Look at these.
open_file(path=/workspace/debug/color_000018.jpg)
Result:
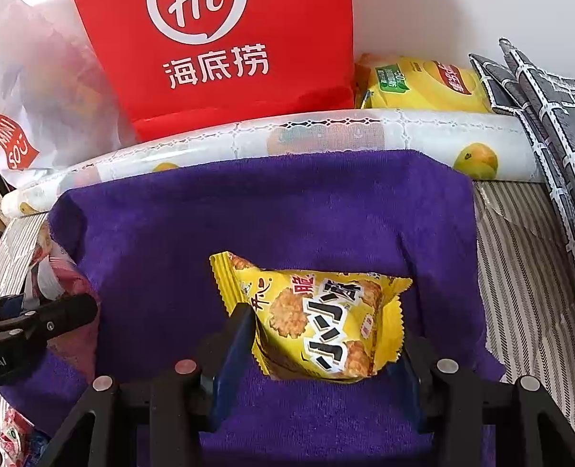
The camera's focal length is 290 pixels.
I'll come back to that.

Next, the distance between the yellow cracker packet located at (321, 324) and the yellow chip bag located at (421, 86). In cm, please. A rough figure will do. 24 centimeters
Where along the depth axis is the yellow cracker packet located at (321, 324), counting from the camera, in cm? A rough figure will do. 9 centimeters
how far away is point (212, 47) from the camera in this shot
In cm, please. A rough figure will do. 19 centimeters
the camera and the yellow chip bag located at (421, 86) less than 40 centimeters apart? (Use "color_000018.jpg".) yes
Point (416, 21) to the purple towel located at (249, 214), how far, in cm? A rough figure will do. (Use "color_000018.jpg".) 27 centimeters
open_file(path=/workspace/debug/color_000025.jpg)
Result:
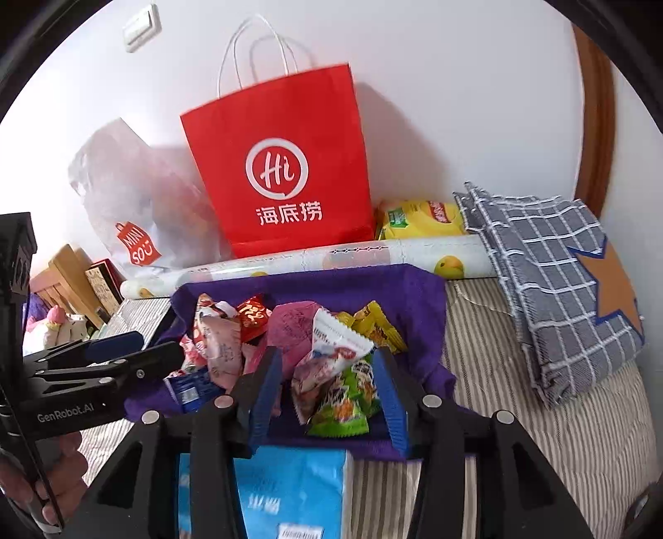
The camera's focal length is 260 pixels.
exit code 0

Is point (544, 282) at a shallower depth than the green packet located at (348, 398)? no
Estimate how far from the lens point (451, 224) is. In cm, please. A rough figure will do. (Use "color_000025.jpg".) 35 centimeters
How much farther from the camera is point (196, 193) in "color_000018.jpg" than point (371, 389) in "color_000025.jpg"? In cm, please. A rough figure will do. 4 centimeters
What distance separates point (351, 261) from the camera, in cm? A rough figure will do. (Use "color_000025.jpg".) 31 centimeters
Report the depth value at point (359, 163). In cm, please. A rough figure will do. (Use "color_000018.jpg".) 19 centimeters
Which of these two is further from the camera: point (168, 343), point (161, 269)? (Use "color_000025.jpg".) point (161, 269)
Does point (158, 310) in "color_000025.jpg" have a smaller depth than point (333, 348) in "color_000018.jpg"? no
